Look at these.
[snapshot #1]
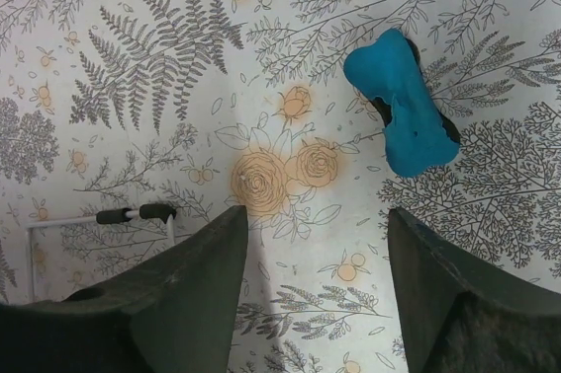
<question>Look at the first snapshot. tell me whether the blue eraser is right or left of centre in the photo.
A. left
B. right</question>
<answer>B.</answer>
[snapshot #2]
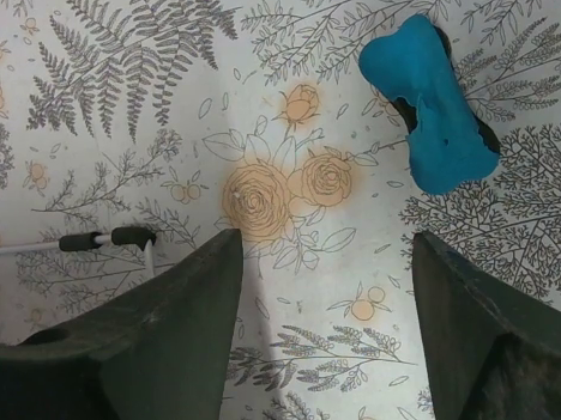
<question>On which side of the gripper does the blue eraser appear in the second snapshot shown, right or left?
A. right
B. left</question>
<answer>A.</answer>
